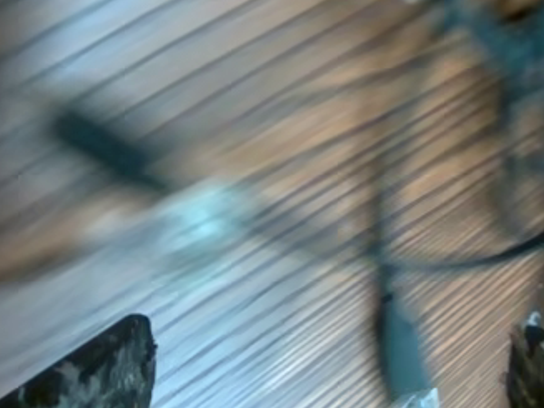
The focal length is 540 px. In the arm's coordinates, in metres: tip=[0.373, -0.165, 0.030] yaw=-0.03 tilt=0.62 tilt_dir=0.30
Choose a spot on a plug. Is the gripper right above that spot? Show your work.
Plug: pixel (406, 377)
Where the gripper would land: (237, 260)
Gap right in the picture ≈ 0.057 m
Gap up in the picture ≈ -0.057 m
Picture right, in the arm's axes = (cos(yaw), sin(yaw)) = (cos(-0.03), sin(-0.03)) = (1.000, -0.030)
Picture up, in the arm's axes = (-sin(yaw), cos(yaw)) = (0.030, 1.000)
Move = gap right * picture right + gap up * picture up = 0.057 * (1.000, -0.030) + (-0.057) * (0.030, 1.000) = (0.055, -0.059) m
Target = tip + move = (0.373, -0.165) + (0.055, -0.059) = (0.428, -0.224) m
Length of the move = sqrt(0.055^2 + (-0.059)^2) = 0.081 m
Lined up (within 0.02 m)? 0.081 >= 0.02, so no
